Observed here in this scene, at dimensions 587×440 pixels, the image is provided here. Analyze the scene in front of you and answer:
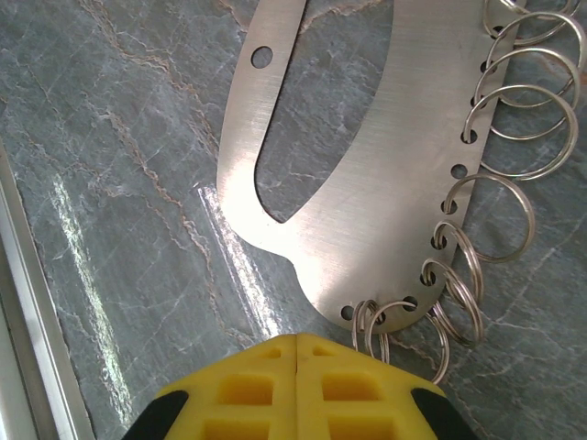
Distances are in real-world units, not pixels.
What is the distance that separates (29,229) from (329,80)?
134mm

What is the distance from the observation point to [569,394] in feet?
0.28

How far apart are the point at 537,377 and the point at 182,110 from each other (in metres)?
0.14

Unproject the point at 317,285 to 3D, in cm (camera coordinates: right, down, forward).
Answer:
(0.6, 2.1, 10.8)

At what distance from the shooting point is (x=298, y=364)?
7.4 cm

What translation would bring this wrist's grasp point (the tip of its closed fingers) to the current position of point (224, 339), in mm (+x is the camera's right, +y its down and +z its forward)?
(-24, 4, 22)

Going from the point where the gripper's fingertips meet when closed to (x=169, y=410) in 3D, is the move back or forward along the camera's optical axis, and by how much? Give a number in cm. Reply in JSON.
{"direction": "back", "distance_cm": 3.4}

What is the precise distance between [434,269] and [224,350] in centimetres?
7.0

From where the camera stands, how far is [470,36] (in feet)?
0.34

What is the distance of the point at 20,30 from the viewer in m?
0.16

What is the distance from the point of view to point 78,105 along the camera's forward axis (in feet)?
0.48

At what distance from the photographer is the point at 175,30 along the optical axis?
0.14 metres

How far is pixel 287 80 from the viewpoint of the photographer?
0.392 feet

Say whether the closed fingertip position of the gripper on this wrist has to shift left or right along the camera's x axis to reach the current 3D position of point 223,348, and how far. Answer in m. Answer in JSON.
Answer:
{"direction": "left", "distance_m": 0.024}

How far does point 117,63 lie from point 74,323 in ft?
0.34

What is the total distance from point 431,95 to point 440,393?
80 millimetres

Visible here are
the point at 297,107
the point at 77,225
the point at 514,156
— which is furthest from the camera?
the point at 77,225

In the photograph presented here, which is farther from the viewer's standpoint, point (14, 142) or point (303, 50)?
point (14, 142)

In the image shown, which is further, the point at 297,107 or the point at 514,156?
the point at 297,107

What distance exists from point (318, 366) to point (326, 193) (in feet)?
0.17

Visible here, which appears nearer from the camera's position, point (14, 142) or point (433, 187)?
point (433, 187)

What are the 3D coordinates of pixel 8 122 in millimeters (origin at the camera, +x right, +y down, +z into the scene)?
(-128, -42, 158)

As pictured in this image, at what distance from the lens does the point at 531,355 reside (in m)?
0.09

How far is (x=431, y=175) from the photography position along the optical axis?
10.2 cm

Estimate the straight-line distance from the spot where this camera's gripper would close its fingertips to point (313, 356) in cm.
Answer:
1.7

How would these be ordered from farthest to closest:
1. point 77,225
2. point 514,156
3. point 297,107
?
point 77,225 > point 297,107 > point 514,156

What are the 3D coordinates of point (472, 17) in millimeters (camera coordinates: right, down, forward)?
(51, -58, 103)
